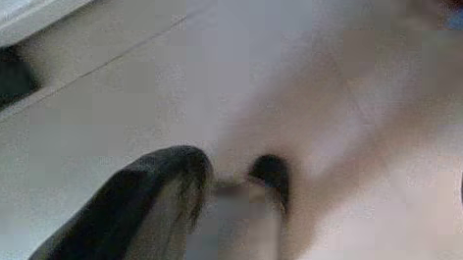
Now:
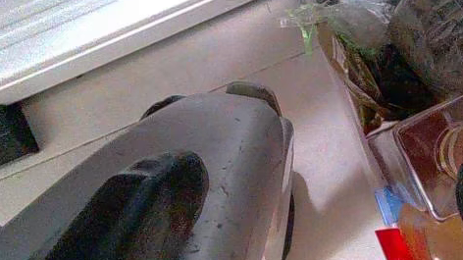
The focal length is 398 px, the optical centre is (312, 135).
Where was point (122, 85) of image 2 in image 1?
[109, 19]
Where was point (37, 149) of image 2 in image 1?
[38, 87]
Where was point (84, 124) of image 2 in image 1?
[81, 57]
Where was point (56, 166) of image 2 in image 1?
[60, 98]
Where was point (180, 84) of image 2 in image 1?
[161, 12]
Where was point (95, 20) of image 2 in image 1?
out of view
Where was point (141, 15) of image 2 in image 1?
out of view
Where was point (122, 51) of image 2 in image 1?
out of view
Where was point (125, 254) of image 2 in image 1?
on the gripper
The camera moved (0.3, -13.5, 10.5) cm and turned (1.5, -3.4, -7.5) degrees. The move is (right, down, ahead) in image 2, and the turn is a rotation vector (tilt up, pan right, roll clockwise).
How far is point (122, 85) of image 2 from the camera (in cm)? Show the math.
In image 1: (109, 19)
Lens distortion: small
Corrected for the turn = (109, 19) rotated by (-1.5, 3.4, 7.5) degrees = (155, 10)
Disparity in y = 10 - 85 = -75 px
Pixels from centre = 10 - 135 = -125 px
Depth = (focal length * move down - pixels from centre * move ahead) / disparity = (398 * (-13.5) - (-125) * 10.5) / (-75) = (-5373 - (-1312.5)) / (-75) = -4060.5 / (-75) = 54.1 cm
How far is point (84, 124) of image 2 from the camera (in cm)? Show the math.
In image 1: (81, 57)
Lens distortion: small
Corrected for the turn = (81, 57) rotated by (-1.5, 3.4, 7.5) degrees = (124, 43)
Disparity in y = 43 - 124 = -81 px
Pixels from centre = 43 - 135 = -92 px
Depth = (focal length * move down - pixels from centre * move ahead) / disparity = (398 * (-13.5) - (-92) * 10.5) / (-81) = (-5373 - (-966)) / (-81) = -4407 / (-81) = 54.4 cm
